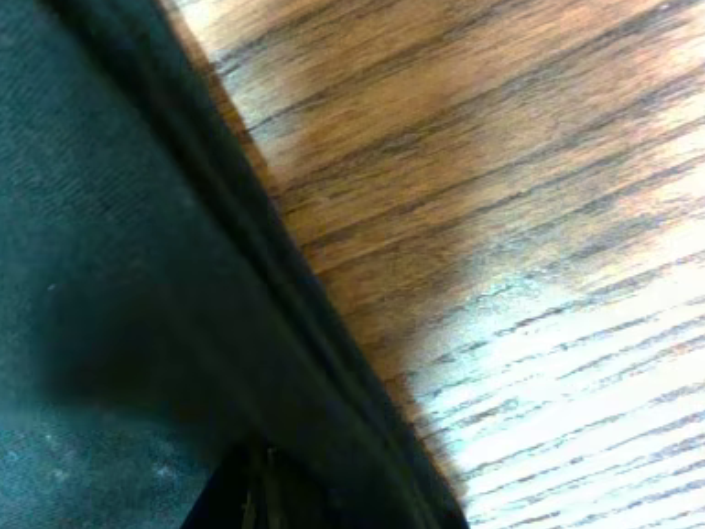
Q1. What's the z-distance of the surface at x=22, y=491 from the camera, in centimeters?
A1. Roughly 9.4 cm.

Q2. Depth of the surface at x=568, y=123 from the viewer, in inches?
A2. The surface at x=568, y=123 sits about 3.1 in away.

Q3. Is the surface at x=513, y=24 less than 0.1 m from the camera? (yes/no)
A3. yes

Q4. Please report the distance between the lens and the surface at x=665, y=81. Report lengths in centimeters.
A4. Roughly 7.7 cm.

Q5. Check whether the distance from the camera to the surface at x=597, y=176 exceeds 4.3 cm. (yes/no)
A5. yes

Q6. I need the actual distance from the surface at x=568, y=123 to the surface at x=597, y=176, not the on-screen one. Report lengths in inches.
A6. Roughly 0.3 in.

